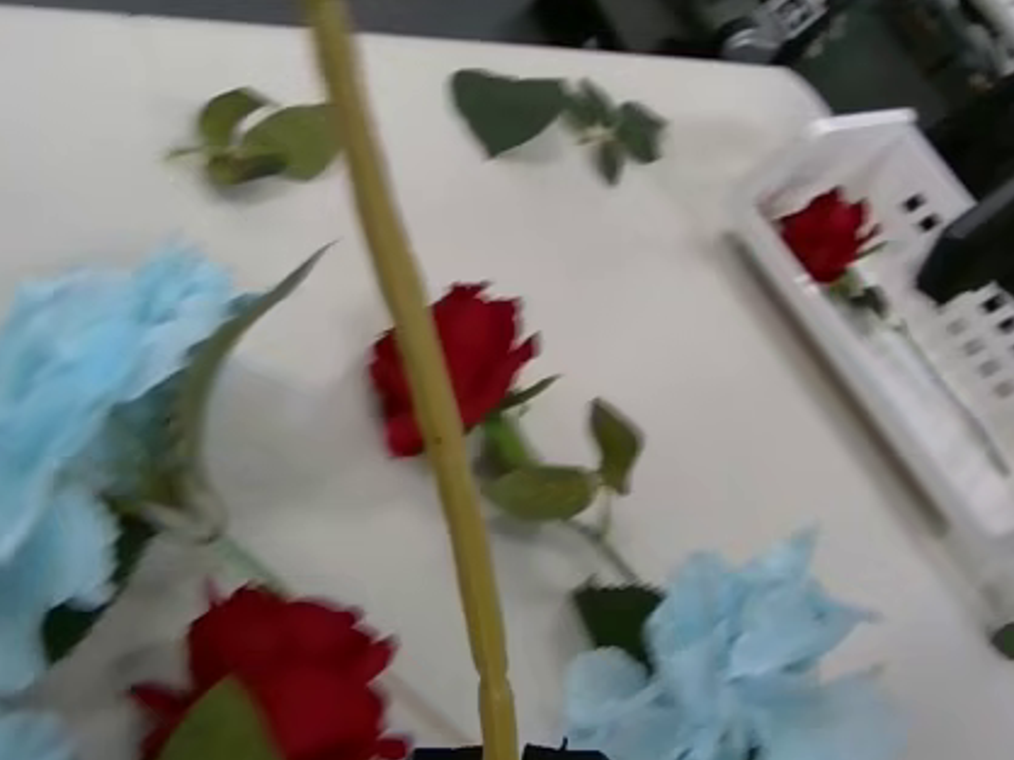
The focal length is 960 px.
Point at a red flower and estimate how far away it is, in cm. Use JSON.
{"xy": [833, 234], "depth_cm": 81.0}
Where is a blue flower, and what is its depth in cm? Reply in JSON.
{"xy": [731, 746], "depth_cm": 39.2}
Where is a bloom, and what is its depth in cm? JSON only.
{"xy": [20, 433], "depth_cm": 28.4}
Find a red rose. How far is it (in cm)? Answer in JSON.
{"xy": [481, 346], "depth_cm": 45.7}
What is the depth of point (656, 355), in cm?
66.1
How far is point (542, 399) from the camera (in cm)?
56.5
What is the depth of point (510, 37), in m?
2.48
